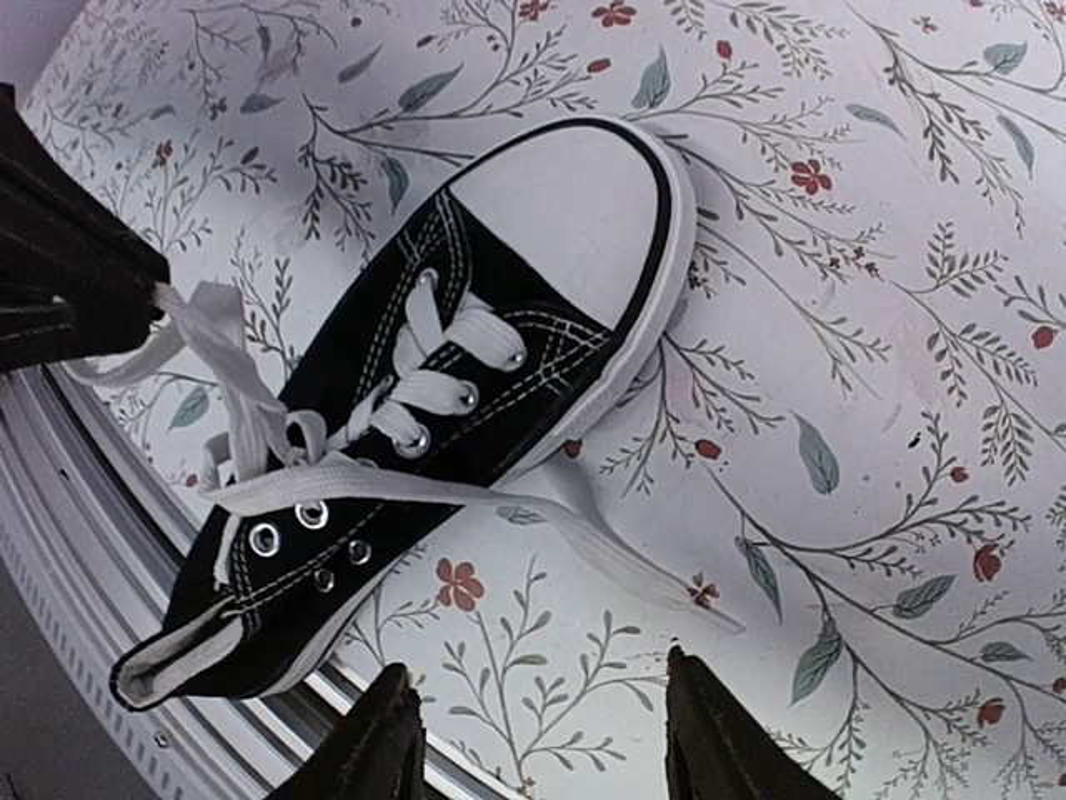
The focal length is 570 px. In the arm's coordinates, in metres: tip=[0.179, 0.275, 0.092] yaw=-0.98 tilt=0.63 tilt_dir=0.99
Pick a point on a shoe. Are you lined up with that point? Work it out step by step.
Shoe: at (508, 315)
Going straight down, the gripper lands at: (611, 594)
Gap right in the image: about -0.017 m
Gap up in the image: about 0.079 m
Image right, in the arm's axes = (cos(yaw), sin(yaw)) = (cos(-0.98), sin(-0.98)) = (0.557, -0.830)
Image up, in the arm's axes = (-sin(yaw), cos(yaw)) = (0.830, 0.557)
Move = gap right * image right + gap up * image up = -0.017 * (0.557, -0.830) + 0.079 * (0.830, 0.557) = (0.056, 0.058) m
New position = tip + move = (0.179, 0.275) + (0.056, 0.058) = (0.235, 0.333) m
Distance to move = sqrt(0.056^2 + 0.058^2) = 0.081 m
Lined up (within 0.02 m)? 0.081 >= 0.02, so no
